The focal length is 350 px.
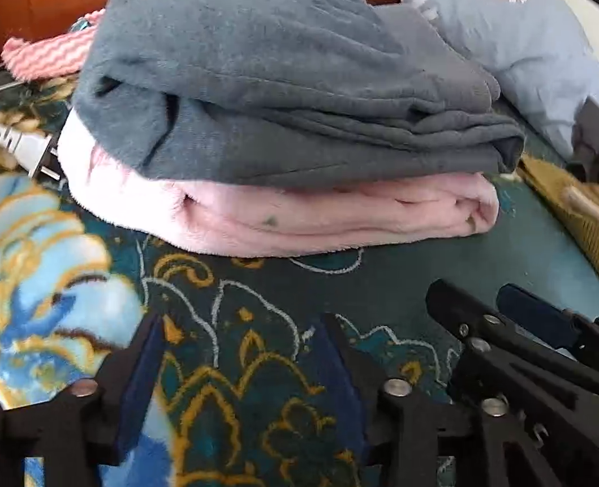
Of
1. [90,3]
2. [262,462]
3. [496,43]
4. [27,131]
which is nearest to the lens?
[262,462]

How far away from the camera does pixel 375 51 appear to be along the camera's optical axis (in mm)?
184

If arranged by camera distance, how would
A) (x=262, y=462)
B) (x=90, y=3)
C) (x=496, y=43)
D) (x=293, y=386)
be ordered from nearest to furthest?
(x=262, y=462)
(x=293, y=386)
(x=90, y=3)
(x=496, y=43)

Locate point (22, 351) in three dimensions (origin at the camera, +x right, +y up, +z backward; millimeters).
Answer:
(-117, -50, -111)

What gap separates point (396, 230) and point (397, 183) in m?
0.03

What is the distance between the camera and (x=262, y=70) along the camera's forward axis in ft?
0.46

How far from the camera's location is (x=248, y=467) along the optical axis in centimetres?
11.4

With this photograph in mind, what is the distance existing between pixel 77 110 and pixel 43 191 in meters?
0.07

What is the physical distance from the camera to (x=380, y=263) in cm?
20.4

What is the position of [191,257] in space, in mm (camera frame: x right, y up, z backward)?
(-55, -7, -172)

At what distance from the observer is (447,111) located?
193mm

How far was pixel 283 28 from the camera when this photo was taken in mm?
147

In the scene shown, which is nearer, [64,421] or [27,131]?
[64,421]

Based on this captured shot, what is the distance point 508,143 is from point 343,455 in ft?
0.71

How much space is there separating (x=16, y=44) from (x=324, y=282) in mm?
411

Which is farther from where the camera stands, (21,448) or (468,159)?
(468,159)

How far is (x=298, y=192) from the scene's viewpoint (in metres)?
0.18

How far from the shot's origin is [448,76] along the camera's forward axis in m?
0.19

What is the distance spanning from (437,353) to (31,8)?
51.4cm

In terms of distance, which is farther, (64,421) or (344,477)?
(344,477)

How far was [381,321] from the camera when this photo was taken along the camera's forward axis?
176mm

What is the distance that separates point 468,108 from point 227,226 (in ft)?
0.56

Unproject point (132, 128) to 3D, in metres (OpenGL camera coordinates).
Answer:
(-0.071, 0.050, -0.131)
